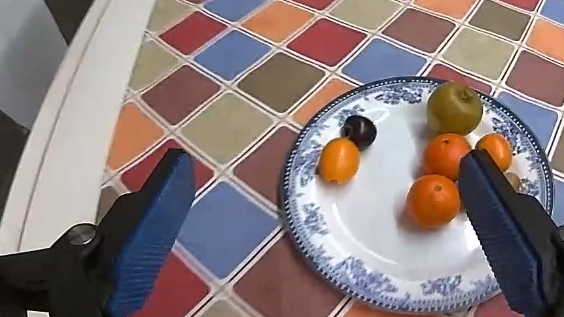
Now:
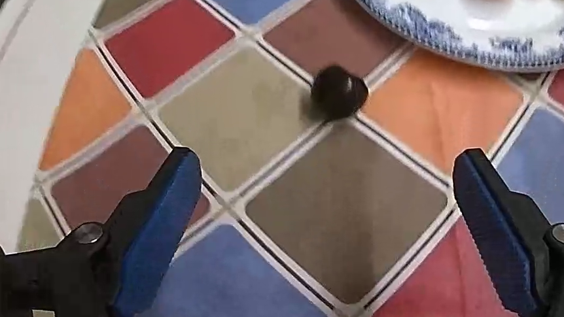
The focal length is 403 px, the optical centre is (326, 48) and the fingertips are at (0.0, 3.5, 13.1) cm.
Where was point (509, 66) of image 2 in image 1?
[436, 310]
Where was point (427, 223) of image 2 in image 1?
out of view
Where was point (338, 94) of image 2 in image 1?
out of view
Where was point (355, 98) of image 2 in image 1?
out of view
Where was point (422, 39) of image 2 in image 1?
[362, 296]
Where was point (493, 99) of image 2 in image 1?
out of view
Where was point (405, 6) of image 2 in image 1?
[349, 261]
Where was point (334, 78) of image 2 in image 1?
out of view
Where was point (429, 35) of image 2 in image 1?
[368, 291]
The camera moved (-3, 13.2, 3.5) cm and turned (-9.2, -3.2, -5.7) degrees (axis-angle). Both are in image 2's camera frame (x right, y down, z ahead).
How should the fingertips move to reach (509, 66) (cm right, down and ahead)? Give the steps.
In image 1: (436, 310)
Lens distortion: too large to triangulate
Depth ≈ 20.1 cm
Right of the camera ≈ 9.8 cm
Down from the camera ≈ 1.0 cm
Offset = (right, down, depth) - fingertips = (9.8, 1.0, 20.1) - (0.0, 3.5, 13.1) = (9.8, -2.5, 7.0) cm
Is that point where the fingertips would close? no
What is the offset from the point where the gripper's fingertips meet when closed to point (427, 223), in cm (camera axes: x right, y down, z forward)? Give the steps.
In image 1: out of view, so can't triangulate
Depth ≈ 16.2 cm
Right of the camera ≈ 4.4 cm
Down from the camera ≈ 7.7 cm
Offset = (right, down, depth) - fingertips = (4.4, 7.7, 16.2) - (0.0, 3.5, 13.1) = (4.4, 4.2, 3.1) cm
Is that point where the fingertips would close? no
